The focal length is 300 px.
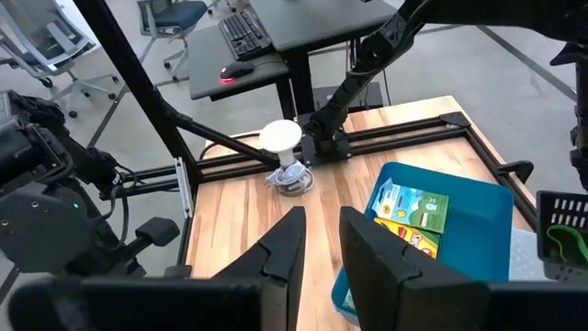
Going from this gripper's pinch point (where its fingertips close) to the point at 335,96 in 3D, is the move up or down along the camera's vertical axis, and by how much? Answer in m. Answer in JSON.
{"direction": "up", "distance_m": 0.166}

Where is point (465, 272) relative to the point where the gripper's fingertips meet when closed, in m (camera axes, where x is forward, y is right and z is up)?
(0.310, 0.233, -0.132)

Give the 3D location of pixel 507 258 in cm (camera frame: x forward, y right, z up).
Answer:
(36.4, 26.4, -11.3)

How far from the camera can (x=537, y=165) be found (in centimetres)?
169.6

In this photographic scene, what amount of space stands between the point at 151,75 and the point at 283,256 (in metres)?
3.55

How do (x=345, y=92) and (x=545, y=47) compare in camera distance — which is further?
(x=545, y=47)

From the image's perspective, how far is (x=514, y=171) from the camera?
0.66 m

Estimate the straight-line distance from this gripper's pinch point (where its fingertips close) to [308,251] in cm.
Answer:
55.3

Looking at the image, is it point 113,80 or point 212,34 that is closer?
point 212,34

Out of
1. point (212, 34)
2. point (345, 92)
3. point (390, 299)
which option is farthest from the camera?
point (212, 34)

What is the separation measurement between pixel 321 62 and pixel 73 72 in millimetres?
2986

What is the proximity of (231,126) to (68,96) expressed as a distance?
6.962 ft

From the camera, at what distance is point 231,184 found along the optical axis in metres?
0.81

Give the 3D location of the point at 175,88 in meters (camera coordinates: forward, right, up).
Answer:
(2.855, -1.140, 0.750)

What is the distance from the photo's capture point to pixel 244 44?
1173 millimetres

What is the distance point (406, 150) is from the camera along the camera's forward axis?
2.570 feet

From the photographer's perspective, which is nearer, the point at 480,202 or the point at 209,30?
the point at 480,202

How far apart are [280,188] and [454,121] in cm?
49.7

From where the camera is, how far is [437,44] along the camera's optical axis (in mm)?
2780

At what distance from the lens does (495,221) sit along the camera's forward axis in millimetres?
446

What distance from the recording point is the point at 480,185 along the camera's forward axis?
0.44 m

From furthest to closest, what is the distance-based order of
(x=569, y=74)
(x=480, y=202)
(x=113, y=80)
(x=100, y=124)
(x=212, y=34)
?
(x=113, y=80), (x=100, y=124), (x=569, y=74), (x=212, y=34), (x=480, y=202)

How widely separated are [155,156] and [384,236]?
2.58 m

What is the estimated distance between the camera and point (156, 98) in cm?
63.0

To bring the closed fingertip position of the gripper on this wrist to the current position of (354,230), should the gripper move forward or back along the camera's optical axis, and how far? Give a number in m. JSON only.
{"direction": "back", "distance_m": 0.025}

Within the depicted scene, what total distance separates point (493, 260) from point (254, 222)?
47.7 centimetres

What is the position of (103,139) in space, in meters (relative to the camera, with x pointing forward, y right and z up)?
(2.707, -1.742, 0.251)
